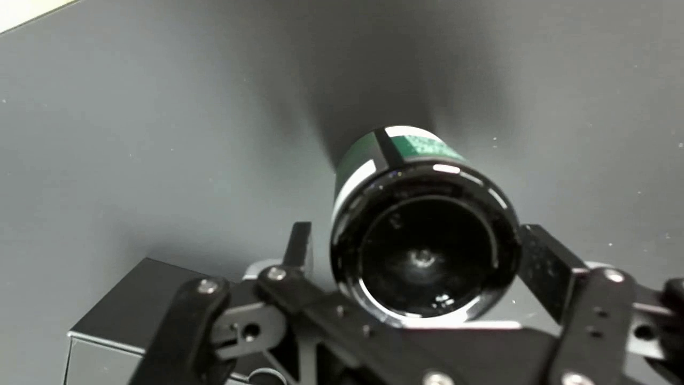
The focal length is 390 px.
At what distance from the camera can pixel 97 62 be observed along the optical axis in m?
0.221

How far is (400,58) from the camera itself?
0.714ft

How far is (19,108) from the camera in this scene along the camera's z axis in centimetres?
23.0

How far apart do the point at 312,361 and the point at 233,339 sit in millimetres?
28

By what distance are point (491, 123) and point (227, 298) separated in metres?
0.182

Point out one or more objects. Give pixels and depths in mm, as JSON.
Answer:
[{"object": "bottle", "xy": [428, 215], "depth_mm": 140}]

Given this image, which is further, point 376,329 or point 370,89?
point 370,89

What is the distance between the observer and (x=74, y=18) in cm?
21.3

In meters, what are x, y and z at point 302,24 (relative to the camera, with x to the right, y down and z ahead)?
(-0.022, -0.092, 0.213)

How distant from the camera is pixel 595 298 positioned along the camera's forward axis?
0.100 meters

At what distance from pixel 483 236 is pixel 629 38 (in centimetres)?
16.1

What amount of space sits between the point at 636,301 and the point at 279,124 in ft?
0.605

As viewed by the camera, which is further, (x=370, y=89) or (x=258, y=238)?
(x=258, y=238)

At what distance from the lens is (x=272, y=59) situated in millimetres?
219

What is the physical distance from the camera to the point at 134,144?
0.774ft

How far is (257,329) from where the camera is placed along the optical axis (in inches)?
4.51

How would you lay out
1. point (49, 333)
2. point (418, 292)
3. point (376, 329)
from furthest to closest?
1. point (49, 333)
2. point (418, 292)
3. point (376, 329)

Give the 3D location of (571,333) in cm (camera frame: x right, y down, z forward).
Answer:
(4.9, 3.0, 8.5)
